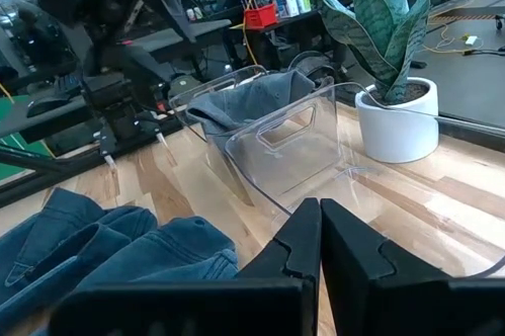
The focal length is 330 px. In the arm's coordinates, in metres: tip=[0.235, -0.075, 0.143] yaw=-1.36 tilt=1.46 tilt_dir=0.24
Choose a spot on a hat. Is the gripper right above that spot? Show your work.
Hat: at (251, 96)
Where the gripper would land: below the image
Error right in the image ≈ -0.087 m
Error up in the image ≈ 0.364 m
Image right, in the arm's axes = (cos(yaw), sin(yaw)) = (cos(-1.36), sin(-1.36)) = (0.209, -0.978)
Image up, in the arm's axes = (-sin(yaw), cos(yaw)) = (0.978, 0.209)
Move = error right × image right + error up × image up = -0.087 × (0.209, -0.978) + 0.364 × (0.978, 0.209) = (0.338, 0.161) m
New position = tip + move = (0.235, -0.075) + (0.338, 0.161) = (0.573, 0.086) m
Distance to move = √(0.338² + 0.161²) = 0.374 m
Lined up (within 0.02 m)? 0.374 ≥ 0.02, so no
